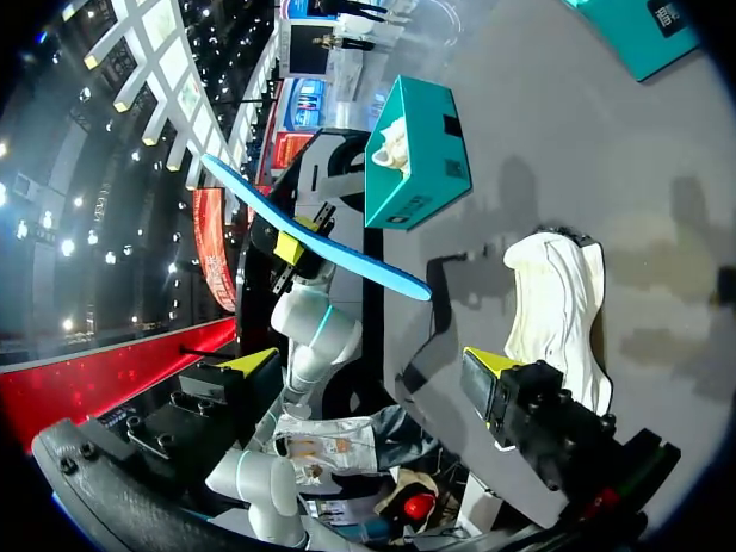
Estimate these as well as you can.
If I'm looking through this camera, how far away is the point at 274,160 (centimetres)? Roughly 612.6 cm from the viewpoint.
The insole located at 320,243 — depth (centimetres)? About 21.3 cm.
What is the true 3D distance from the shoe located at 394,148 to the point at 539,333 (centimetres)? About 59.5 cm.
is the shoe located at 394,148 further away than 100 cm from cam no
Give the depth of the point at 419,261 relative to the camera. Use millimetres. Its depth is about 729 mm.
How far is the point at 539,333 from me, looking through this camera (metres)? It's 0.221 m away.
